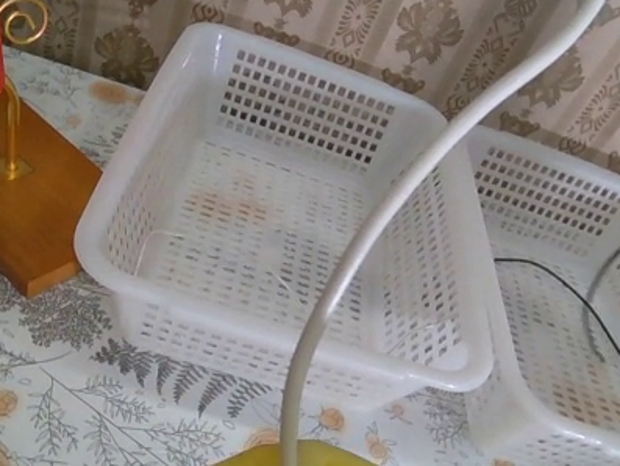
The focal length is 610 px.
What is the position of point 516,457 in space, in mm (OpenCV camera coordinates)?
(148, 161, 437)

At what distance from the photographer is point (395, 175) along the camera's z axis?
614mm

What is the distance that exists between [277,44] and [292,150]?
0.107 meters

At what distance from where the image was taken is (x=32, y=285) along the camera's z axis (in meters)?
0.407

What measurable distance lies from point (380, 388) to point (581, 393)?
25.7cm

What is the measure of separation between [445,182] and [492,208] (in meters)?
0.156

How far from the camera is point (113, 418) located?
0.375m

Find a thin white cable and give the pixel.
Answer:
[402, 196]

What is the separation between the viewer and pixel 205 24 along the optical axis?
560mm

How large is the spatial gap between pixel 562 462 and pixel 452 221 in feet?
0.626

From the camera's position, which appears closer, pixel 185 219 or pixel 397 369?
pixel 397 369

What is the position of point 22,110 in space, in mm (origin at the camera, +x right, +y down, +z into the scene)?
(-250, -107, 519)

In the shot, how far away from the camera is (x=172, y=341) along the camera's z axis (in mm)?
389

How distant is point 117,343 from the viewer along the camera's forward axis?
1.359 feet

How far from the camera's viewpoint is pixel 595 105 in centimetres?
66.7

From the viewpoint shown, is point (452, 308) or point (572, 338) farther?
point (572, 338)

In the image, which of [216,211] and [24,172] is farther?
[216,211]

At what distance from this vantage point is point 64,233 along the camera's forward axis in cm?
44.2
